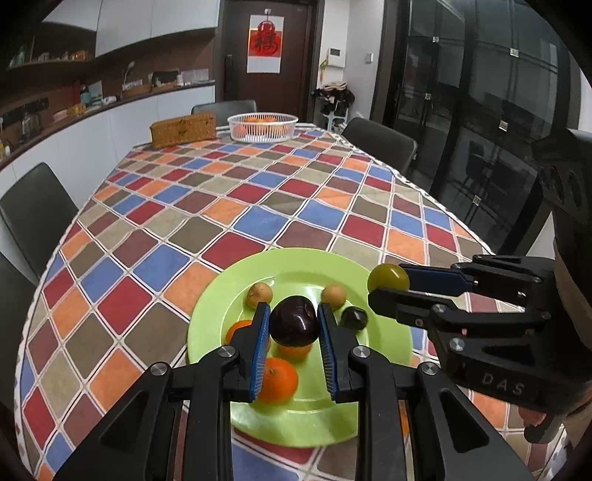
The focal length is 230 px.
what's the real distance the wicker box near (183, 130) to the green plate near (385, 326)
(in centimetres) Format: JSON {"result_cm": 86.2}
Is the wicker box near (183, 130) nearer to the point the photo was taken from than the green plate near (385, 326)? Format: JSON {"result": false}
Length of the straight line joining the small dark fruit near (354, 318) and the dark purple plum near (294, 320)? (in centimetres) Format: JSON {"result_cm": 12.4}
Camera distance of the dark purple plum near (294, 320)? (in centimetres) Format: JSON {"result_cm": 10.7}
Camera distance of the point at (363, 336)? (in centimetres) Format: JSON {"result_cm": 21.7}
Would you say the point at (365, 295) or the small dark fruit near (354, 318) is farther from the camera? Format: JSON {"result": "point at (365, 295)"}
Which one's nearer, the point at (244, 298) or the point at (162, 106)? Format: JSON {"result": "point at (244, 298)"}
How far away from the viewer does the point at (128, 230) sit? (in centimetres) Format: JSON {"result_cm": 32.5}
